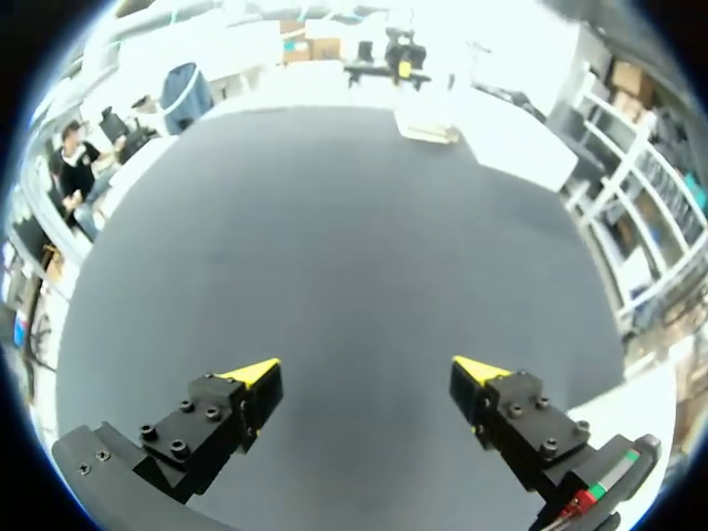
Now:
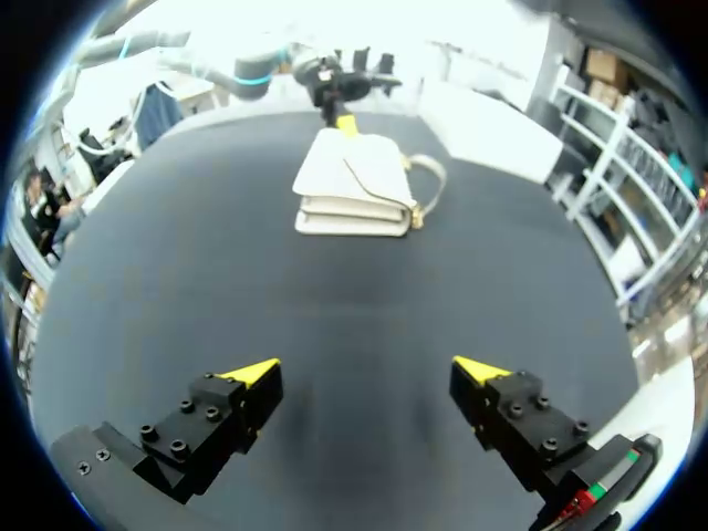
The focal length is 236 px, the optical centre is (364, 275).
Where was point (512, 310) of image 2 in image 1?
[519, 292]
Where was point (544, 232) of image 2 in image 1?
[552, 235]
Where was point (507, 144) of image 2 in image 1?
[527, 155]
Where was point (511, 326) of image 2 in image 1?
[517, 304]
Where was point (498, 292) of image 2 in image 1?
[509, 278]
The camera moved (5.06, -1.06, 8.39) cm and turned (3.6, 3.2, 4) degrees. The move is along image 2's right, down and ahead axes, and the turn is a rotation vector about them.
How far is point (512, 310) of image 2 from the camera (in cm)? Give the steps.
In image 1: (519, 292)
Lens distortion: too large to triangulate
Estimated depth ~ 24.2 cm
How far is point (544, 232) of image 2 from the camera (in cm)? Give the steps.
In image 1: (552, 235)
Lens distortion: too large to triangulate
Estimated depth ~ 35.1 cm
